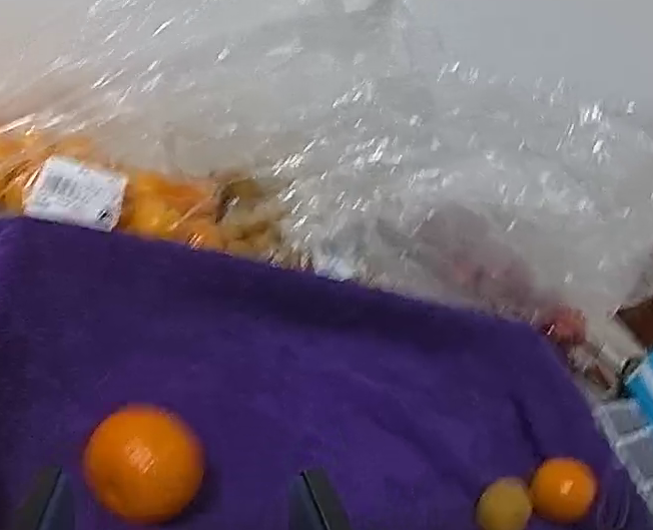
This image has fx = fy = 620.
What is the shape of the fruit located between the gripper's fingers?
Round, like a ball

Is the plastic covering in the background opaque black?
No, it is clear.

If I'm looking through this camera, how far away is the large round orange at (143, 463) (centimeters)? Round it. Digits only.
18

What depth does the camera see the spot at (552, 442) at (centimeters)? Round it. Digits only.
33

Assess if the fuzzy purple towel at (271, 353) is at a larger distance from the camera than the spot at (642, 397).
no

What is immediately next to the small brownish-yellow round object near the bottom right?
A small orange fruit is immediately to the right of the brownish-yellow object.

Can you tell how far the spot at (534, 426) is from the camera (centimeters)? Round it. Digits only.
35

